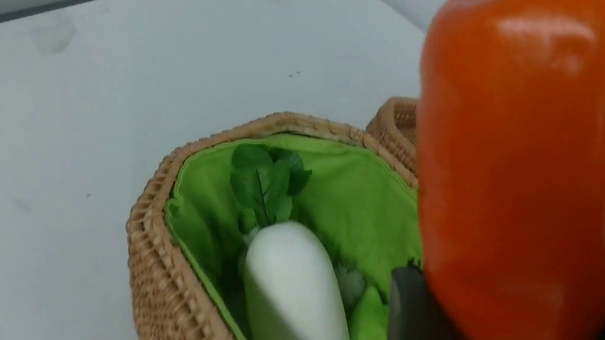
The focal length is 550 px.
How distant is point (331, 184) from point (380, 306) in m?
0.089

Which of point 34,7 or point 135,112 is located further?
point 34,7

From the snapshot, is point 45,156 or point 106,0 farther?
point 106,0

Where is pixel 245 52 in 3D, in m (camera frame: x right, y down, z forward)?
(-0.066, -0.135, 0.629)

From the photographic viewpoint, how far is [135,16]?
65.4 cm

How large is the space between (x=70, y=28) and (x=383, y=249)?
46.2 centimetres

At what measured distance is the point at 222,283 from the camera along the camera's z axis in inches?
14.77

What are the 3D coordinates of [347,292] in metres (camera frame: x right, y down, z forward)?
(0.031, 0.084, 0.377)

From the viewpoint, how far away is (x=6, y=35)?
0.600 metres

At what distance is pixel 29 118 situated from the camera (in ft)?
1.689

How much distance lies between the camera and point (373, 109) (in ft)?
1.913

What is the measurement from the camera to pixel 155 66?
592mm

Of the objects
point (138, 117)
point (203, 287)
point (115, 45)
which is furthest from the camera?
point (115, 45)

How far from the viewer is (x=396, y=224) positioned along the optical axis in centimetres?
35.3

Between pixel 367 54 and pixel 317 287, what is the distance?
0.392 m

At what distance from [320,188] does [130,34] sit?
376mm

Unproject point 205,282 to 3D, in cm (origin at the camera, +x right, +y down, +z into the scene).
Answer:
(-4.8, 5.6, 27.2)

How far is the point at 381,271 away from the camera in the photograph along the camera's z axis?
37.2 cm

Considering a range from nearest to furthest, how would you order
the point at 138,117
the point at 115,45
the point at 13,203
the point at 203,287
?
the point at 203,287 < the point at 13,203 < the point at 138,117 < the point at 115,45

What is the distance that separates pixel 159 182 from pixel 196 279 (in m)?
0.068

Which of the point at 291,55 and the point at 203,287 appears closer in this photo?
the point at 203,287

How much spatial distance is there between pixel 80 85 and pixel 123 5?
16.0 cm

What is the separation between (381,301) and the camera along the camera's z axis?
0.375m
